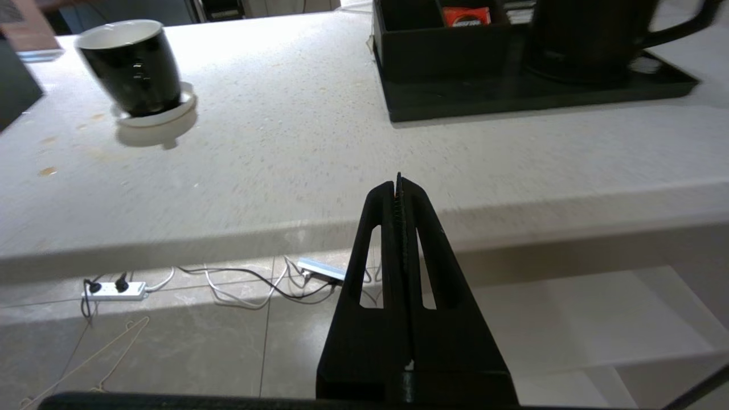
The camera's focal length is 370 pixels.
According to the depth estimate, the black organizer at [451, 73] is 45.0 centimetres from the camera.
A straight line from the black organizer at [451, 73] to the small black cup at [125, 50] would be 35.7 centimetres long.
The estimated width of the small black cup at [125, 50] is 7.7 centimetres.
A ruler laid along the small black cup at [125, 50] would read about 11.0 centimetres.
